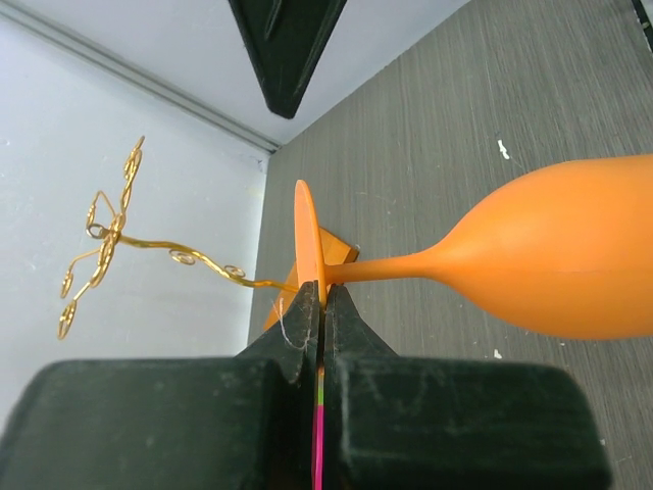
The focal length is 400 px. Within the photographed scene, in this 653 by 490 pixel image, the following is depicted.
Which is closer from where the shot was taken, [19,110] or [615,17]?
[615,17]

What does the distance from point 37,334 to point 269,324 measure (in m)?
0.359

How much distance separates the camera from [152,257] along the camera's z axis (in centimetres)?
74.3

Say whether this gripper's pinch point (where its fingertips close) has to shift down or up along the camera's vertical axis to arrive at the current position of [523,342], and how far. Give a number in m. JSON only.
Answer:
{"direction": "down", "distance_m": 0.076}

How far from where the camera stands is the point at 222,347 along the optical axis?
78.2 cm

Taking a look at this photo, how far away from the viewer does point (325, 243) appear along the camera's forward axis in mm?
647

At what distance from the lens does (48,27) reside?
0.711 metres

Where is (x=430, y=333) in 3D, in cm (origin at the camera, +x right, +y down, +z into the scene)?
(12.2, 10.2, 47.1)

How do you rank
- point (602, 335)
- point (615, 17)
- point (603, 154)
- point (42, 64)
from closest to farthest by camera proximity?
1. point (602, 335)
2. point (603, 154)
3. point (615, 17)
4. point (42, 64)

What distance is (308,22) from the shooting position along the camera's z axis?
6.57 inches

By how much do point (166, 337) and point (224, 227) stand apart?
0.262 metres

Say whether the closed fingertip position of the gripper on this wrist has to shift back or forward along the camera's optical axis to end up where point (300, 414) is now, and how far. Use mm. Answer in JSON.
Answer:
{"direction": "back", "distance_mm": 97}

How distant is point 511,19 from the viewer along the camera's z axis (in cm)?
51.6

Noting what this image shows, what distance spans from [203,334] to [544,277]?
2.378ft

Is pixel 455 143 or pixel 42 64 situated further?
pixel 42 64

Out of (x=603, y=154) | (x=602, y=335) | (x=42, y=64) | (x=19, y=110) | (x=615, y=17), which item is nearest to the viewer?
(x=602, y=335)

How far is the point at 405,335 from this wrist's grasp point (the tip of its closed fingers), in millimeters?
374

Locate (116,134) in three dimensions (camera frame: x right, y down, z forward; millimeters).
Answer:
(-406, -217, 766)

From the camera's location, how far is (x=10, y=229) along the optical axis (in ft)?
2.011

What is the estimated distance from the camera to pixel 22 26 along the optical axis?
701 millimetres

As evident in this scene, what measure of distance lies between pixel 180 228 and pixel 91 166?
0.620 feet

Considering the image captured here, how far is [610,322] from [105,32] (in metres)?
0.891

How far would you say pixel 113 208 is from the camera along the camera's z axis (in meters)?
0.724

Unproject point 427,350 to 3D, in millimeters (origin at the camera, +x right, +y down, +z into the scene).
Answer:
(117, 121, 467)

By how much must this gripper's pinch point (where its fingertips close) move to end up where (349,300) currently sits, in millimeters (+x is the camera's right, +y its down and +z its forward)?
(9, 0, -26)

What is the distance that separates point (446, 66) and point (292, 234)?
0.393 meters

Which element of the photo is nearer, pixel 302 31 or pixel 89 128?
pixel 302 31
